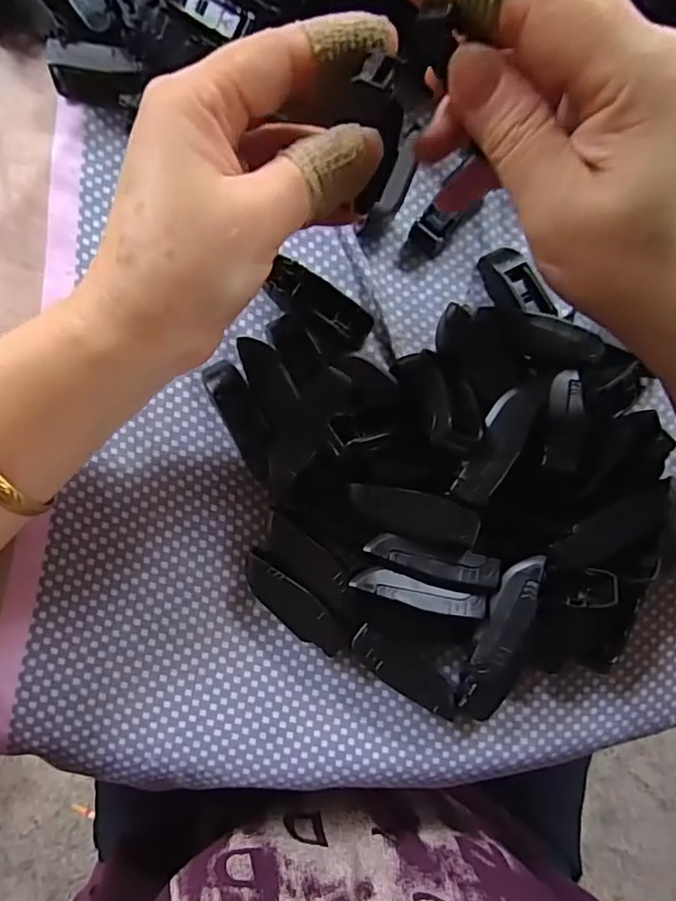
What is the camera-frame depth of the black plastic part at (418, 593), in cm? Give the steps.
Opposite edges: (356, 576), (485, 613)
Actual size across the line of sight ≈ 5.4 cm
Size in pixels = √((485 − 356)² + (613 − 576)²) = 134 px
Focal length ≈ 580 px
Depth = focal length × actual size / size in pixels = 580 × 5.4 / 134 = 23.4 cm
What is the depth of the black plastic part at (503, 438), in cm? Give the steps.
Opposite edges: (532, 383), (470, 506)
Actual size across the line of sight ≈ 5.3 cm
Size in pixels = √((532 − 470)² + (506 − 383)²) = 138 px
Depth = focal length × actual size / size in pixels = 580 × 5.3 / 138 = 22.3 cm
